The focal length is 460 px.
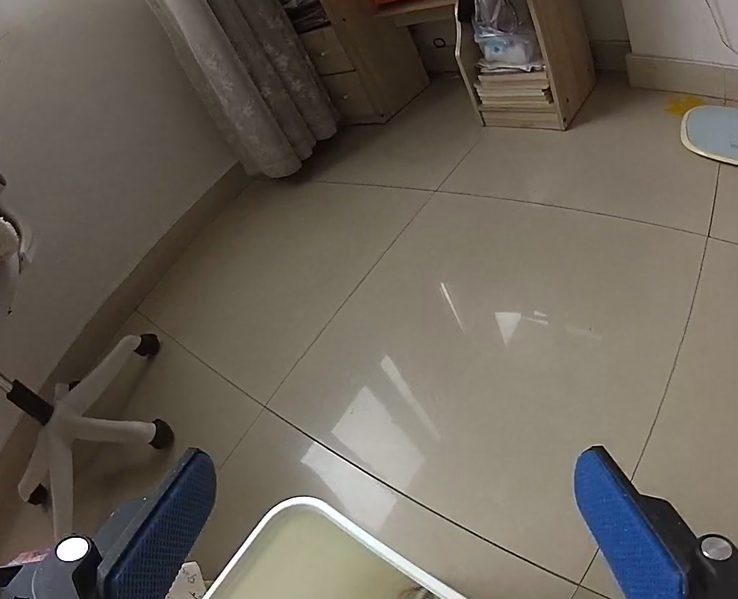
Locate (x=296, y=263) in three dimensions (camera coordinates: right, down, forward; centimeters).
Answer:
(-16.6, -8.3, 105.1)

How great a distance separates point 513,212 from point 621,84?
1.992 ft

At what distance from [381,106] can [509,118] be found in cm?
44.8

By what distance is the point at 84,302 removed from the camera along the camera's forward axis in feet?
3.931

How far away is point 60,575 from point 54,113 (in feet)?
4.535

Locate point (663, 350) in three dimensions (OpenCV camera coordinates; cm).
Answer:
(40.9, 6.7, 54.5)

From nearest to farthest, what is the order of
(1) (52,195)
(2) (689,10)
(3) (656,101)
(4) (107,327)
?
(2) (689,10), (3) (656,101), (1) (52,195), (4) (107,327)

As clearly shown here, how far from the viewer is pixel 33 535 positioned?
0.848 meters

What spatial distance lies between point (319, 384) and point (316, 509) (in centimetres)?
45.7

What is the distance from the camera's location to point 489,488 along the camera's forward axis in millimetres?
540

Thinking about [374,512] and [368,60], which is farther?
[368,60]

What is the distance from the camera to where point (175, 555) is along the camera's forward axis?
8.0cm

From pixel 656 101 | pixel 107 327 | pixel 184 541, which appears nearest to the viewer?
pixel 184 541

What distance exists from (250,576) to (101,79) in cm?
133.0

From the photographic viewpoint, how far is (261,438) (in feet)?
2.475

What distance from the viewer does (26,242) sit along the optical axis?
0.744 m

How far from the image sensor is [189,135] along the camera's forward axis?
1319mm

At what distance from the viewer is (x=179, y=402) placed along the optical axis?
0.913 meters

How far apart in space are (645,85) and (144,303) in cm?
155.2

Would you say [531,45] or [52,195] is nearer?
[531,45]

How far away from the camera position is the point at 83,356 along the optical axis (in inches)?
47.72

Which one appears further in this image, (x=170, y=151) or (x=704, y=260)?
(x=170, y=151)

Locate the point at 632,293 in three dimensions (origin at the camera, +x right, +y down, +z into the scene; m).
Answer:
(0.404, -0.014, 0.627)
